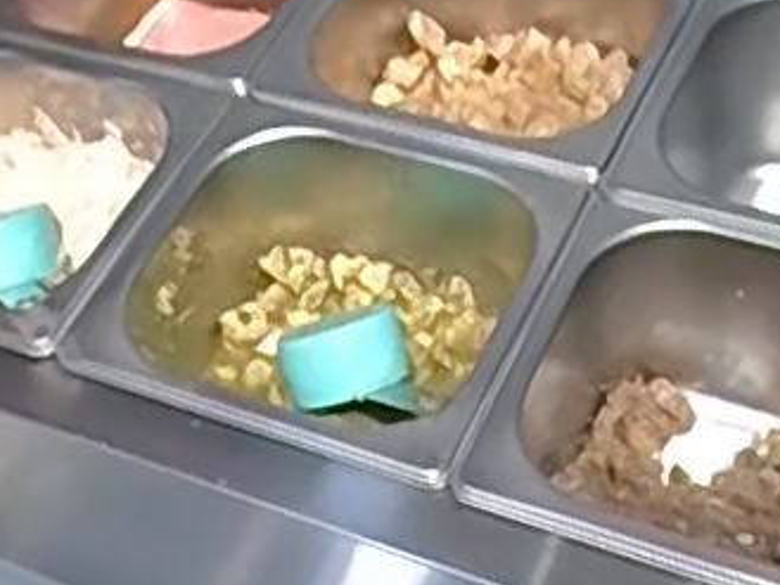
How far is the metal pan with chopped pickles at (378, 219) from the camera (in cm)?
59.1
